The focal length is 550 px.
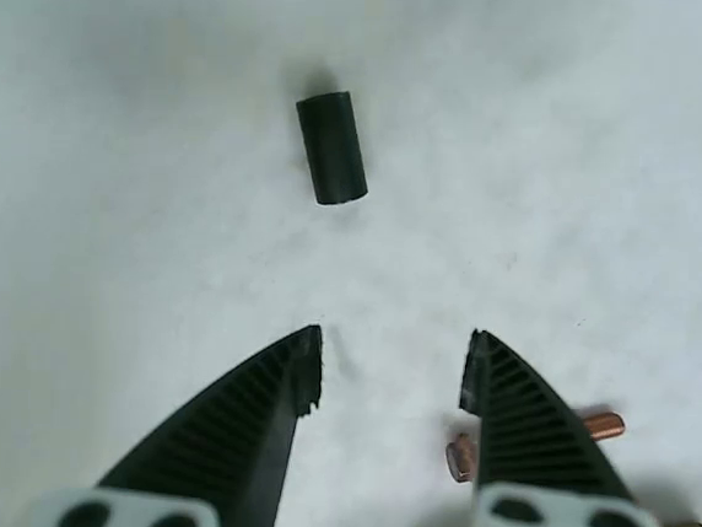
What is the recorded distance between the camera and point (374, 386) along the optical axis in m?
0.217

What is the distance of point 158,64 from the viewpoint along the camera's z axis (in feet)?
0.569

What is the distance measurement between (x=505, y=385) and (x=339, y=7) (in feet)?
0.420

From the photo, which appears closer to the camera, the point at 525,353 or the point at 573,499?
the point at 573,499

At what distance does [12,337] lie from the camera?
7.72 inches

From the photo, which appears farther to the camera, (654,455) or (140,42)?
(654,455)

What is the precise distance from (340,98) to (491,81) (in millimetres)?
54

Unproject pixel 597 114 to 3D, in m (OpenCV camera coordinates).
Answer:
(0.086, -0.052, 0.191)

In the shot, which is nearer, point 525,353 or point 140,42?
point 140,42

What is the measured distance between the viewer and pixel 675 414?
23.5 centimetres

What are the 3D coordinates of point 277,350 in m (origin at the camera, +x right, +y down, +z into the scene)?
(-0.016, 0.019, 0.120)

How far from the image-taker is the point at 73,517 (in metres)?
0.073

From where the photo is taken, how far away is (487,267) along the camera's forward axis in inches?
8.10

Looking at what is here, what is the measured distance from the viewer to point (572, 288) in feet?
0.694

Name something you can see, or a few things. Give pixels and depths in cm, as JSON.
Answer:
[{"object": "bolt", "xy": [601, 424], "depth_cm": 22.4}, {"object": "sleeve", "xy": [330, 146], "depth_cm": 17.3}]

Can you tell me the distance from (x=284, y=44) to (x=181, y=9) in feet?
0.106

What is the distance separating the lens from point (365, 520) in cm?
23.8

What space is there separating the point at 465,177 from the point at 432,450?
113mm
